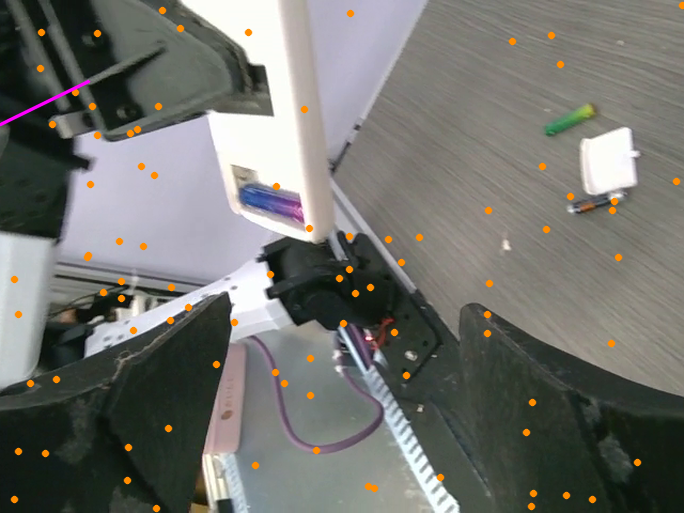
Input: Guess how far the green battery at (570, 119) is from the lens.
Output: Around 15.2 inches.
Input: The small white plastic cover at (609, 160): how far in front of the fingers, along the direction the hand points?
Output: 8.1 inches from the fingertips.
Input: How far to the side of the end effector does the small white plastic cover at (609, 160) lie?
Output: 8.0 inches right, approximately.
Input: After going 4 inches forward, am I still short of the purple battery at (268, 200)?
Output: No.
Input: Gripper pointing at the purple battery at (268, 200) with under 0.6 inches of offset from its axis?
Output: No.
